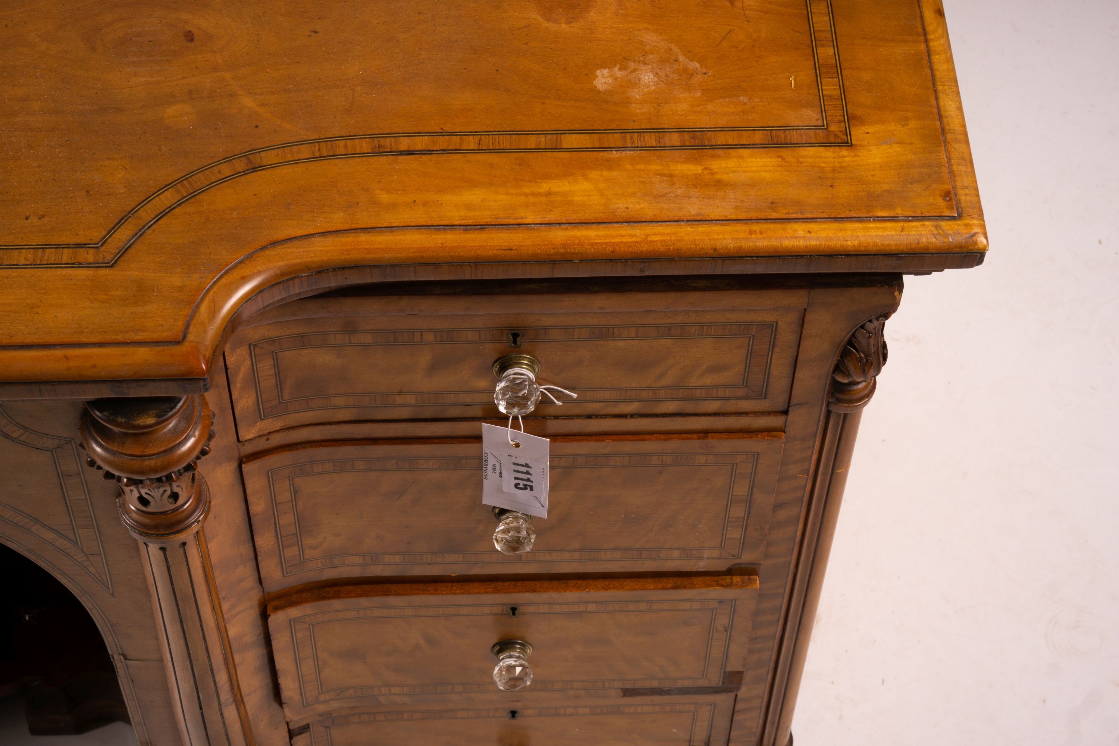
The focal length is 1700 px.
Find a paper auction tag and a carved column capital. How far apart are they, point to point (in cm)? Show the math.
Paper auction tag: pixel (515, 471), depth ≈ 119.5 cm
Carved column capital: pixel (152, 460), depth ≈ 107.7 cm
Gap in the image plane ≈ 22.6 cm
Depth gap = 119.5 − 107.7 = 11.8 cm
Distance = √(gap in the image plane² + depth gap²) = √(22.6² + 11.8²) = 25.5 cm
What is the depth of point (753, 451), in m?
1.216
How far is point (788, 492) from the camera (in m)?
1.247
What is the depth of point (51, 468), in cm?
115.4
